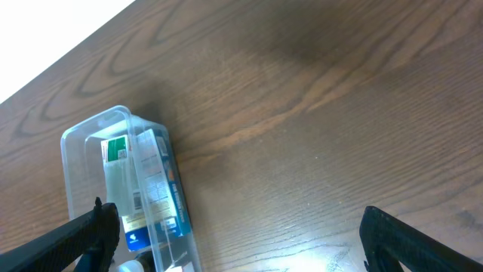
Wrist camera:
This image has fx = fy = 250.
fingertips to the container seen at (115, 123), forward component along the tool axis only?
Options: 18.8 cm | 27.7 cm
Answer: 27.7 cm
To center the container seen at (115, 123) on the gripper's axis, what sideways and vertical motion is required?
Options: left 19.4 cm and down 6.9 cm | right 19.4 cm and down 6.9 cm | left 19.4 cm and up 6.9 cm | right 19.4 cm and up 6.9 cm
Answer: left 19.4 cm and down 6.9 cm
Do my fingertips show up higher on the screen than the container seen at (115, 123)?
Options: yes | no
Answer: no
